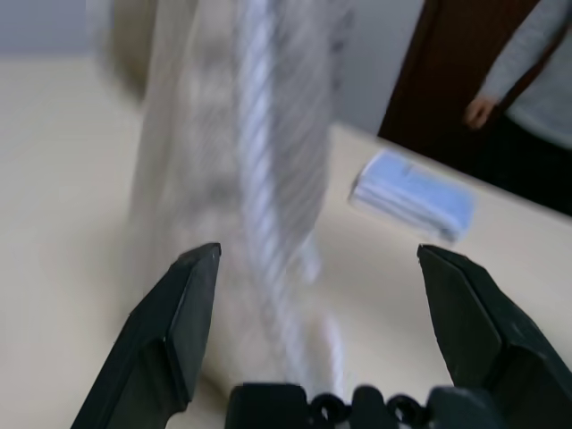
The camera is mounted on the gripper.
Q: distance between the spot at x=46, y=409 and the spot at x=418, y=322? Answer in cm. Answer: 32.0
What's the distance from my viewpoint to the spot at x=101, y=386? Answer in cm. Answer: 6.3
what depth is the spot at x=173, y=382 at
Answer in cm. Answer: 7.8
